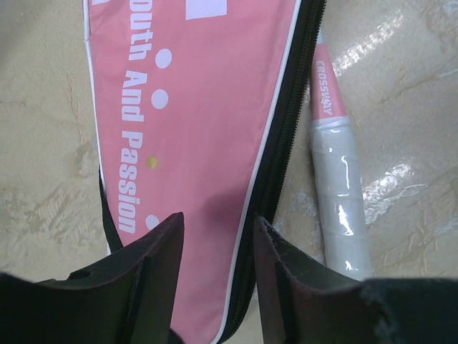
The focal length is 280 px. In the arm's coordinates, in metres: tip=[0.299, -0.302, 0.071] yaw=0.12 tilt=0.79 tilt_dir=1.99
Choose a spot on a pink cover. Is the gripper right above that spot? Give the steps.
Pink cover: at (187, 74)
Going straight down, the gripper lands at: (226, 214)
Offset right in the image ≈ -0.025 m
Offset up in the image ≈ 0.081 m
Image right, in the arm's axes = (cos(yaw), sin(yaw)) = (cos(0.12), sin(0.12)) = (0.993, 0.120)
Image up, in the arm's axes = (-sin(yaw), cos(yaw)) = (-0.120, 0.993)
Move = offset right * image right + offset up * image up = -0.025 * (0.993, 0.120) + 0.081 * (-0.120, 0.993) = (-0.035, 0.077) m
New position = tip + move = (0.299, -0.302) + (-0.035, 0.077) = (0.264, -0.225) m
Length of the move = sqrt((-0.035)^2 + 0.077^2) = 0.085 m
Lined up (within 0.02 m)? 0.085 >= 0.02, so no
